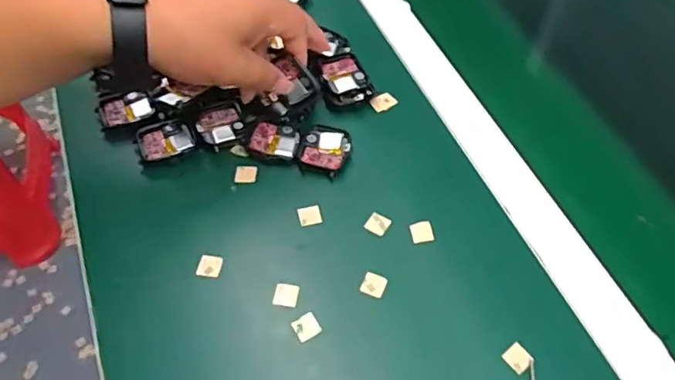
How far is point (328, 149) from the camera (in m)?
0.458
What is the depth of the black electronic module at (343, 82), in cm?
50.2
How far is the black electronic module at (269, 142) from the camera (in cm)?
46.1
